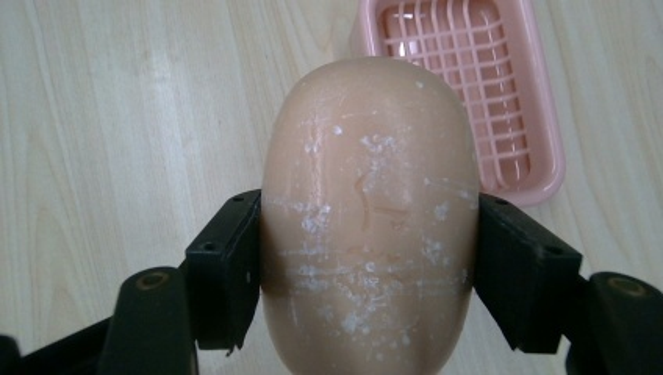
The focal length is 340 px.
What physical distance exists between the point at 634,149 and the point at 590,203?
0.042 meters

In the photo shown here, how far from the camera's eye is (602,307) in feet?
0.188

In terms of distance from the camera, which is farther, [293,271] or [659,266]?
[659,266]

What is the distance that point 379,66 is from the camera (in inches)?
3.07

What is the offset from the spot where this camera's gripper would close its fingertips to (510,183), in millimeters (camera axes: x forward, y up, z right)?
(59, 8, 82)

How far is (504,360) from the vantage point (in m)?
0.185

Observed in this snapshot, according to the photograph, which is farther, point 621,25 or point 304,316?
point 621,25

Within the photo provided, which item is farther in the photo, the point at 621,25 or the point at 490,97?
the point at 621,25

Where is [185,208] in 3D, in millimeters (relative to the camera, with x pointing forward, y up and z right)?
(185, -12, -80)

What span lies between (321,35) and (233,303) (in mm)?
170

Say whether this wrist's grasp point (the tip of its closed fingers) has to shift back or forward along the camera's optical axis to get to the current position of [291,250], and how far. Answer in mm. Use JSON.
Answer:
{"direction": "back", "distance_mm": 39}

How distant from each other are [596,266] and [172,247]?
9.29 inches

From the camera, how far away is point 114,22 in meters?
0.191

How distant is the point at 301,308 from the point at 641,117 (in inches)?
9.25

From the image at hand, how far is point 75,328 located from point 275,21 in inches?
7.90

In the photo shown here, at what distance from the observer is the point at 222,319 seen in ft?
0.218

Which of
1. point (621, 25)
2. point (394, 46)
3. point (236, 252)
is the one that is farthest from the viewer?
point (621, 25)

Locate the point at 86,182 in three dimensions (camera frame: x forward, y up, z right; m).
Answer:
(0.184, 0.003, -0.133)

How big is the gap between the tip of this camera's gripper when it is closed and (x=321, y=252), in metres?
0.044

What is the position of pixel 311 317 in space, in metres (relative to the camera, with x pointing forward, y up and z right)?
(0.072, -0.028, -0.004)

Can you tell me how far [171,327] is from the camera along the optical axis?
0.172 ft

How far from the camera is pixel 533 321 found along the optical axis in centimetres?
6.6

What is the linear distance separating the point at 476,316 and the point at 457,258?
13.4cm

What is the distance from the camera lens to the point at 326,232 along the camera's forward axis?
0.070m

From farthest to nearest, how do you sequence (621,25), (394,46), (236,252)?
(621,25) > (394,46) > (236,252)

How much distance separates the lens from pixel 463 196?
76 mm

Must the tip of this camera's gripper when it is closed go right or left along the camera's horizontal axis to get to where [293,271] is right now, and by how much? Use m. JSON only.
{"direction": "left", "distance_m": 0.017}
